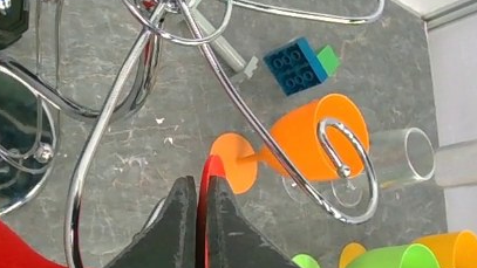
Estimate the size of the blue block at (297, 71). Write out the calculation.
Real span ≈ 6.2 cm
Edges: (284, 46), (305, 87)
Apparent span = √((305 − 284)² + (87 − 46)²) = 46 px
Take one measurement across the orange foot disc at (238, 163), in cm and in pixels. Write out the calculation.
Real span ≈ 7.1 cm
Edges: (221, 135), (251, 184)
Apparent span = √((251 − 221)² + (184 − 135)²) = 57 px
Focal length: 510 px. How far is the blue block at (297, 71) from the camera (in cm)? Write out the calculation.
Depth = focal length × real span ÷ apparent span = 510 × 6.2 ÷ 46 = 68.7 cm
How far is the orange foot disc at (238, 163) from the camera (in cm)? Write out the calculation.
Depth = focal length × real span ÷ apparent span = 510 × 7.1 ÷ 57 = 63.5 cm
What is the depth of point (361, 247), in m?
0.727
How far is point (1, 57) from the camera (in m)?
0.455
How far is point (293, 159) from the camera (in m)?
0.501
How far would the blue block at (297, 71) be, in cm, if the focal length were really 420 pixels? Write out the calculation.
Depth = focal length × real span ÷ apparent span = 420 × 6.2 ÷ 46 = 56.6 cm
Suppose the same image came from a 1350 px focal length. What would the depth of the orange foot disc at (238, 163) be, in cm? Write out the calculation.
Depth = focal length × real span ÷ apparent span = 1350 × 7.1 ÷ 57 = 168.2 cm
